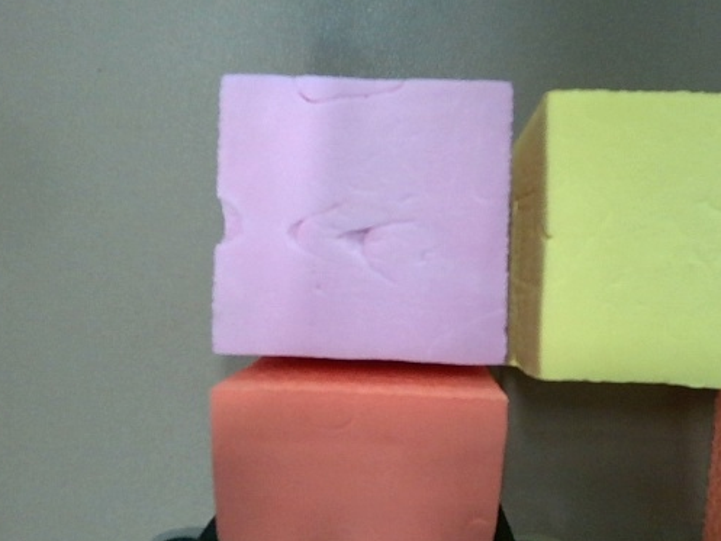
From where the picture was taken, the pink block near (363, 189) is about 11.8 cm away.
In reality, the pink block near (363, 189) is 5.9 cm wide.
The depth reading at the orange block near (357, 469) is 11.1 cm.
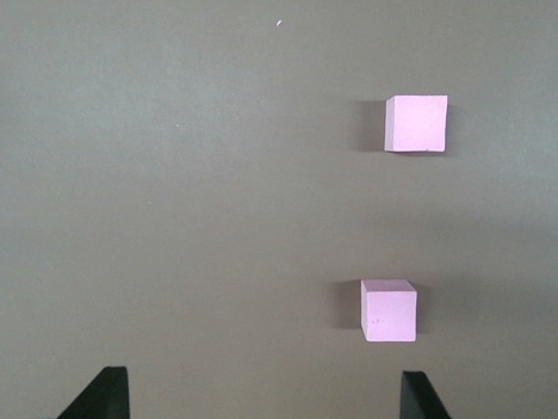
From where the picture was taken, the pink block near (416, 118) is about 52.7 cm away.
